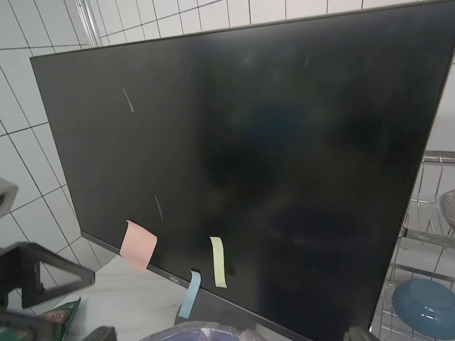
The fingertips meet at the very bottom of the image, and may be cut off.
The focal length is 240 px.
How far should the hand move laterally to line up with the pale blue sticky note @ [195, 283]?
Answer:
Should be 0.064 metres left.
you're the gripper. is the black monitor @ [252, 136] less than 0.3 metres from your fingertips?
Answer:
yes
how far ahead of the gripper tips is the pale blue sticky note @ [195, 283] along its axis
Answer:
0.237 metres from the fingertips.
